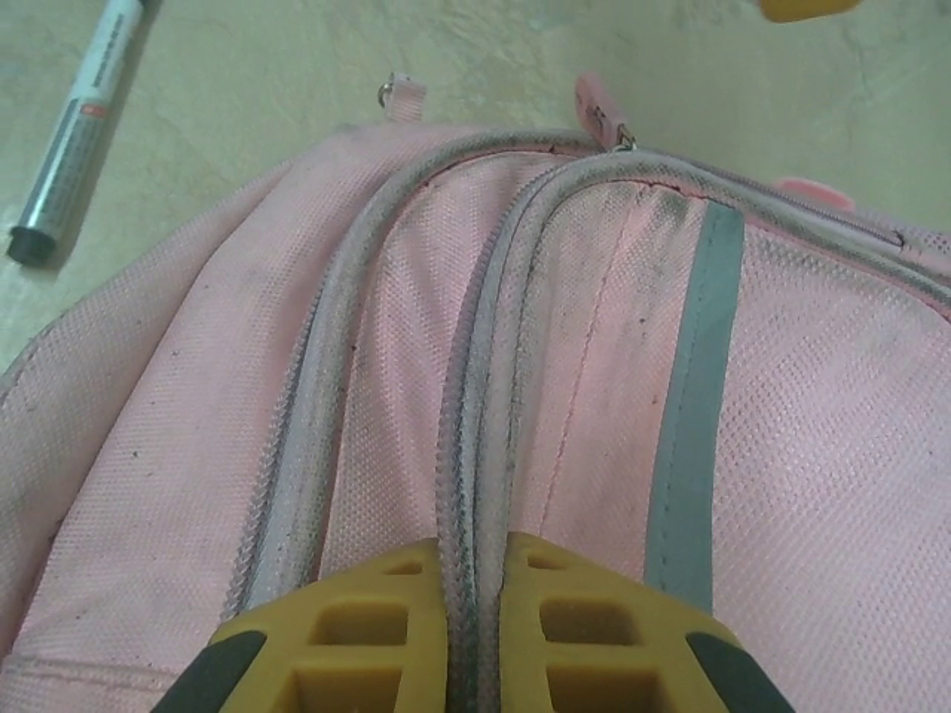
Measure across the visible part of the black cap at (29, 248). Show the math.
True size ≈ 1.0 cm
Edges: (24, 265), (35, 231)
Apparent size = √((35 - 24)² + (265 - 231)²) = 36 px
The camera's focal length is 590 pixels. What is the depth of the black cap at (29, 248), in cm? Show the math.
Distance = focal length × true size / apparent size = 590 × 1.0 / 36 = 16.4 cm
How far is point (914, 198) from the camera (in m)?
0.37
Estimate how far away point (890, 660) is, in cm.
11.9
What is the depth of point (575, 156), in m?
0.14
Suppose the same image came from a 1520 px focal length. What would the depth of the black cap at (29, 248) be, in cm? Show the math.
Distance = focal length × true size / apparent size = 1520 × 1.0 / 36 = 42.2 cm
